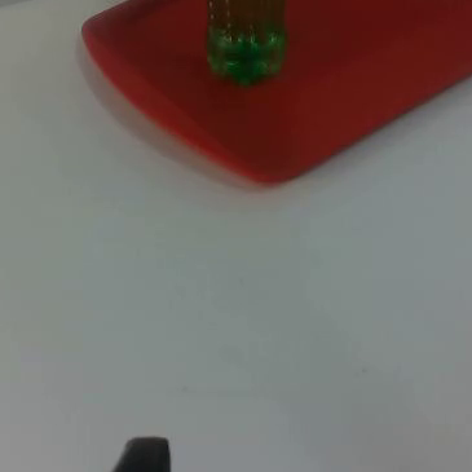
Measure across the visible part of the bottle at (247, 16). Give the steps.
Physical size ≈ 5.7 cm
Edges: (208, 16), (283, 16)
Size in pixels = 283 - 208 = 75 px
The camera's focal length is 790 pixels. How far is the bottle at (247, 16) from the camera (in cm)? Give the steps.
Depth = focal length · physical size / size in pixels = 790 · 5.7 / 75 = 60.0 cm
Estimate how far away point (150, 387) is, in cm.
45.9
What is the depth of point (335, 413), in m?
0.442
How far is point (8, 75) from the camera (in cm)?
66.6
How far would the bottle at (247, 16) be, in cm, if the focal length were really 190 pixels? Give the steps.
Depth = focal length · physical size / size in pixels = 190 · 5.7 / 75 = 14.4 cm
